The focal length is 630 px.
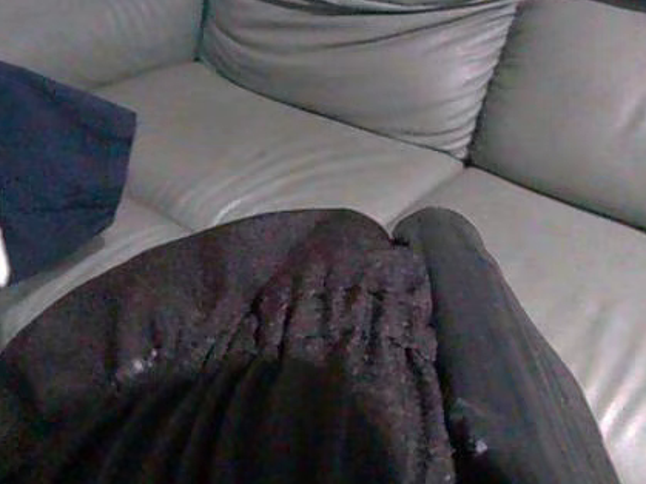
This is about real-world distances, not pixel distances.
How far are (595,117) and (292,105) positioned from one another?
1.270 feet

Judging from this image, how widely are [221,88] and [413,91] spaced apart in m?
0.29

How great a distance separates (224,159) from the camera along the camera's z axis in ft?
2.42

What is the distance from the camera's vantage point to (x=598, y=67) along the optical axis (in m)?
0.64

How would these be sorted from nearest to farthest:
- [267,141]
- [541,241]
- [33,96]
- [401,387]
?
[401,387] < [33,96] < [541,241] < [267,141]

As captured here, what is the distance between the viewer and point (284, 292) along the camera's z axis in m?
0.08

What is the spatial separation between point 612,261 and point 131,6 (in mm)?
711

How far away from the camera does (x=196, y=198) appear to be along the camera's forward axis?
68.2 centimetres

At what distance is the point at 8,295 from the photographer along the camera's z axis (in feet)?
1.88

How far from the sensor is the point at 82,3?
0.82 metres

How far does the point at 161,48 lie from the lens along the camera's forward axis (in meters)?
0.91

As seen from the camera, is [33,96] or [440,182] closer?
[33,96]

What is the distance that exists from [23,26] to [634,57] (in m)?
0.74

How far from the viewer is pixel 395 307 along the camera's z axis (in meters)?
0.07

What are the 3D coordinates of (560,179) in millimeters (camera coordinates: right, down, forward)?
(260, -68, 661)

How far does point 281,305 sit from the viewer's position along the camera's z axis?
0.07m

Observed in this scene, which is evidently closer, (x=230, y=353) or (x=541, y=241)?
(x=230, y=353)

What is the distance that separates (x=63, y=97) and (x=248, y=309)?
42.0 centimetres

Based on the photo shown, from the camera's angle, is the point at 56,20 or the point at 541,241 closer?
the point at 541,241

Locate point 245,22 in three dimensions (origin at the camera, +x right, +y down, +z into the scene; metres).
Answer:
(-0.106, -0.302, 0.829)

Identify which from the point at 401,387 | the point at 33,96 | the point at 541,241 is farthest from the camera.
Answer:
the point at 541,241

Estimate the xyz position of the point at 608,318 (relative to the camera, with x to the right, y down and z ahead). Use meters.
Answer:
(0.248, 0.066, 0.532)

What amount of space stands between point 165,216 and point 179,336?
23.95 inches
